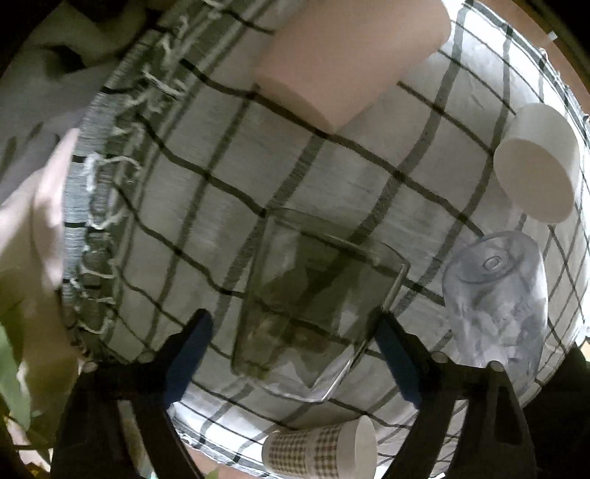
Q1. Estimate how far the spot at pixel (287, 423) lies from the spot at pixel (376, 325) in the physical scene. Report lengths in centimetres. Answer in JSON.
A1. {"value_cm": 15.6}

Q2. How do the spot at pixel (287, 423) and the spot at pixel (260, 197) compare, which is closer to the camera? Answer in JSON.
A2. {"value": "spot at pixel (260, 197)"}

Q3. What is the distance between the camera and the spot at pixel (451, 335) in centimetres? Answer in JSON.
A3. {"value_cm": 13.3}

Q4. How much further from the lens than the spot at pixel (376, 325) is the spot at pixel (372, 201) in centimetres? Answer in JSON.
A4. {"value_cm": 2.3}

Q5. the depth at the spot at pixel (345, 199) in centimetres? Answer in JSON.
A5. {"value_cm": 13.0}

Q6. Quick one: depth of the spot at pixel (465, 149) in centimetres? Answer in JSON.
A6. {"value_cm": 10.9}

